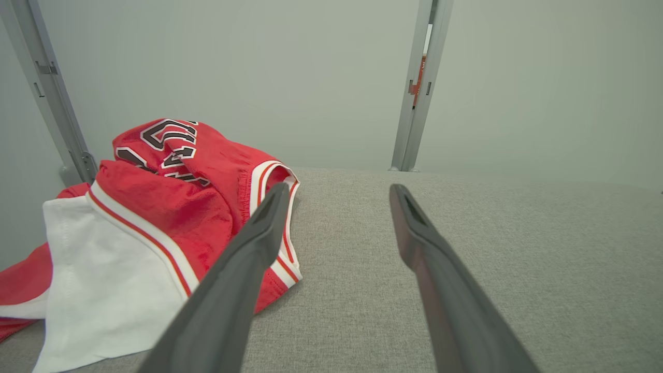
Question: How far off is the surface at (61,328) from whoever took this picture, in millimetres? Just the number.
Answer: 182

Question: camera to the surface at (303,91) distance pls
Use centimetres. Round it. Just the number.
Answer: 70

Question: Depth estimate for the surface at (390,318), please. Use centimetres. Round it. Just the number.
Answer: 22

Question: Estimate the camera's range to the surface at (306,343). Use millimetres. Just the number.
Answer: 196

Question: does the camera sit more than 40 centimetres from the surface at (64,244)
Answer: no

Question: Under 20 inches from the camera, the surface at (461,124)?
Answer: no

